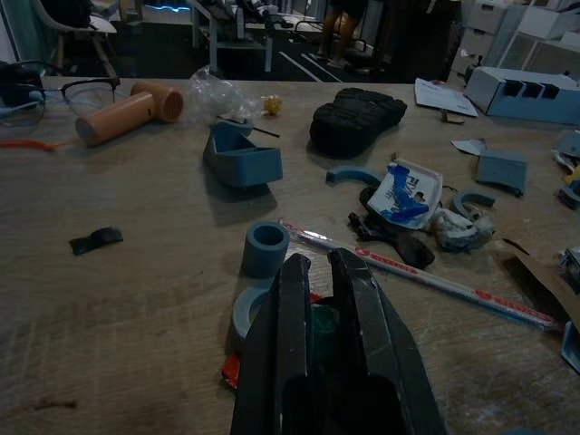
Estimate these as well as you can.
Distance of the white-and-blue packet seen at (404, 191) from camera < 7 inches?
No

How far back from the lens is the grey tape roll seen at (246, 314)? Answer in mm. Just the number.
202

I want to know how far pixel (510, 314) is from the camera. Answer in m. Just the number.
0.242

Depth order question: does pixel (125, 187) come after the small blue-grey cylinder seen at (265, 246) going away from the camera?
Yes

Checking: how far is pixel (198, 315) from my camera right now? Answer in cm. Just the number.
21.1

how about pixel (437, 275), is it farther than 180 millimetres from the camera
Yes

